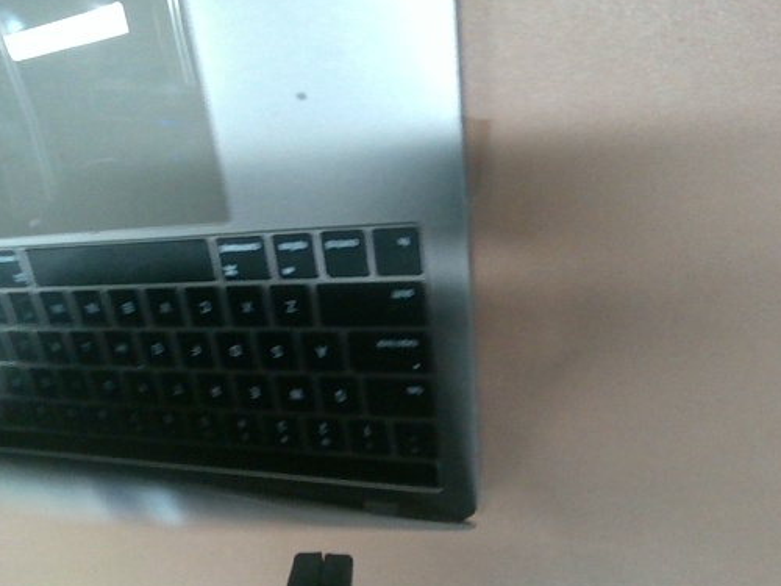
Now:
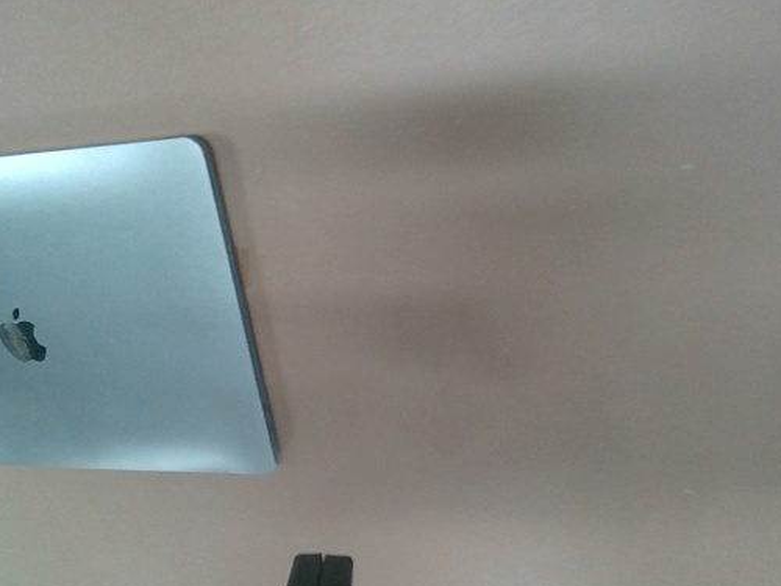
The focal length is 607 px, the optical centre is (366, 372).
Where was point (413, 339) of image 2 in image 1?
out of view
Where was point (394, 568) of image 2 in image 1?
out of view
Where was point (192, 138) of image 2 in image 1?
out of view
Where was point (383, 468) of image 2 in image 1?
[663, 528]
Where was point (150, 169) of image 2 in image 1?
out of view
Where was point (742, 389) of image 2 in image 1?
out of view
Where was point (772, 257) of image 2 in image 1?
out of view
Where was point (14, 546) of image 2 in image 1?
out of view
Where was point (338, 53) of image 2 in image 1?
out of view
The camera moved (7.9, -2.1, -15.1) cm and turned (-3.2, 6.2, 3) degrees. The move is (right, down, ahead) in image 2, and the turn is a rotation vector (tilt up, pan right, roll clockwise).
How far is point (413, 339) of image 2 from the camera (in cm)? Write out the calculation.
In image 1: out of view, so can't triangulate
Estimated depth ≈ 34.3 cm
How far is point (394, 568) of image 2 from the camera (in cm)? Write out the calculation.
In image 1: out of view, so can't triangulate
Estimated depth ≈ 43.6 cm
